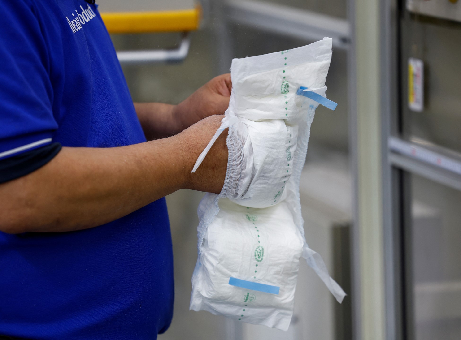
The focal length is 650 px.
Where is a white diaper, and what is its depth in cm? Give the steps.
Position in the image: (262, 190)
Edge pixels: (241, 319), (285, 51)
Size in pixels = √((285 - 241)² + (319 - 51)²) = 272 px
Actual size ≈ 36.0 cm
Distance from the camera = focal length · actual size / size in pixels = 650 · 36.0 / 272 = 86.0 cm
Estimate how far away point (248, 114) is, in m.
0.824
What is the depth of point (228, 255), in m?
0.867
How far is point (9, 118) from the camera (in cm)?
68.2
